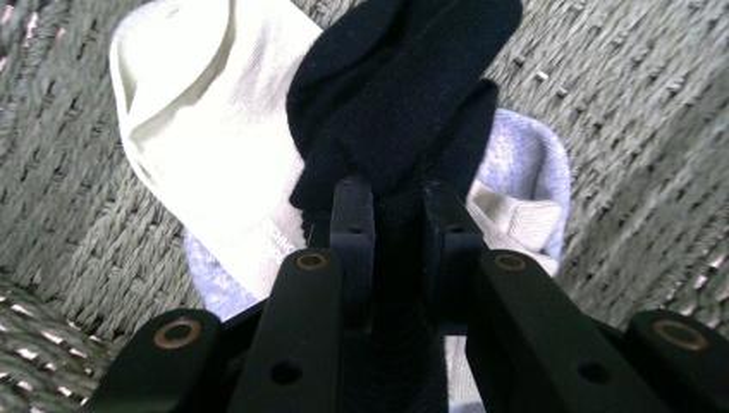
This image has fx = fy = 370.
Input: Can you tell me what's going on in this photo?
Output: A dark gripper is closed around a black sock, with white and pale blue fabric beneath it on a grey woven surface.
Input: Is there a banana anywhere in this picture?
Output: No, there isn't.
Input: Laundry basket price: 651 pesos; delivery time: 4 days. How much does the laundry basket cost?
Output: 651 pesos
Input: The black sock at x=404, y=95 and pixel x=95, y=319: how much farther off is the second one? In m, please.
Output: Approx. 0.061 meters
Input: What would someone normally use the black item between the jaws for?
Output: Wearing on a foot
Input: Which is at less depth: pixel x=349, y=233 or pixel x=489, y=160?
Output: Pixel x=349, y=233
